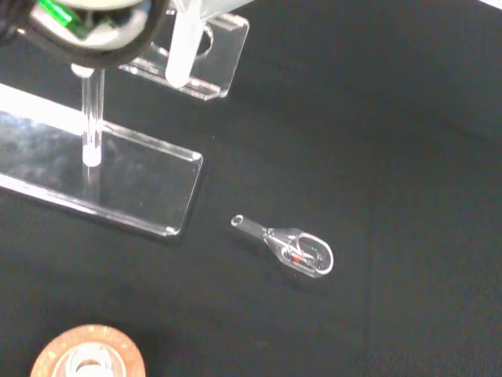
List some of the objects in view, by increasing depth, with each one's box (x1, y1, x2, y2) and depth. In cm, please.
1. orange round object: [31, 324, 146, 377]; 34.0 cm
2. clear glass tube: [82, 70, 105, 167]; 36.9 cm
3. clear acrylic stand: [0, 13, 249, 237]; 45.7 cm
4. clear glass scoop: [231, 214, 333, 278]; 46.8 cm

